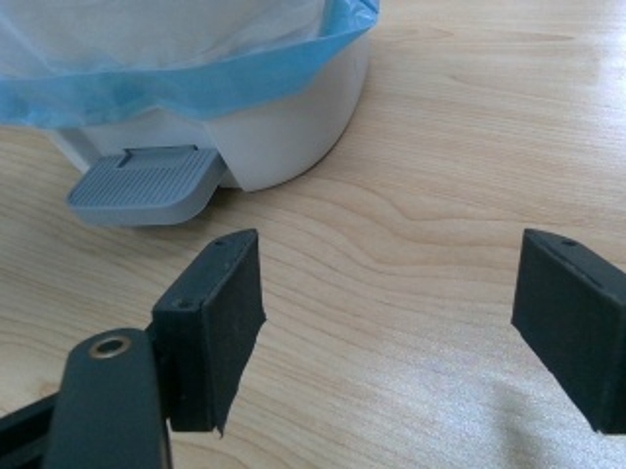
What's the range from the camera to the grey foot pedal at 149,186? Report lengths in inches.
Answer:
7.1 inches
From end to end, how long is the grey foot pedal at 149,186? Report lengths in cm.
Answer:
6.8 centimeters
